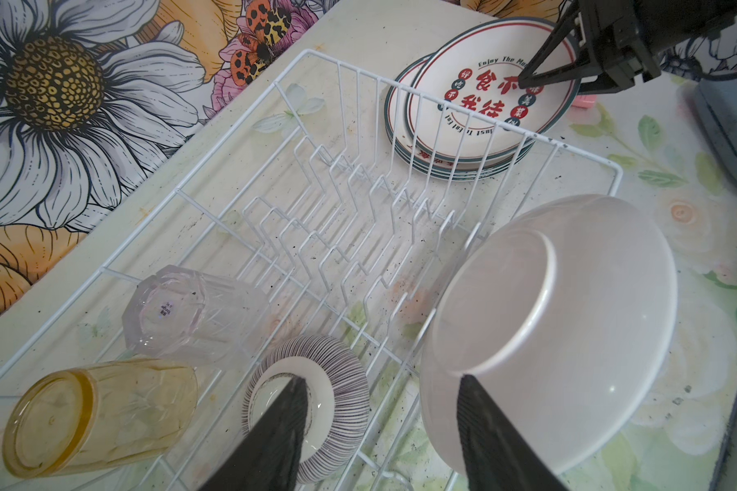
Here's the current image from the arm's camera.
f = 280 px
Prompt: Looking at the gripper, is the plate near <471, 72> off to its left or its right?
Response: right

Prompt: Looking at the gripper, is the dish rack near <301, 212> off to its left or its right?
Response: left

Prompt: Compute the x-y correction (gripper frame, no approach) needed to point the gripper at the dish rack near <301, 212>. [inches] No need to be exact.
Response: left 4 and down 2

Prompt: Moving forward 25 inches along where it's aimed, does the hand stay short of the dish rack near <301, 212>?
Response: Nope.

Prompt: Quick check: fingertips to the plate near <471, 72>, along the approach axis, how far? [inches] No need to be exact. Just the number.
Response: 15

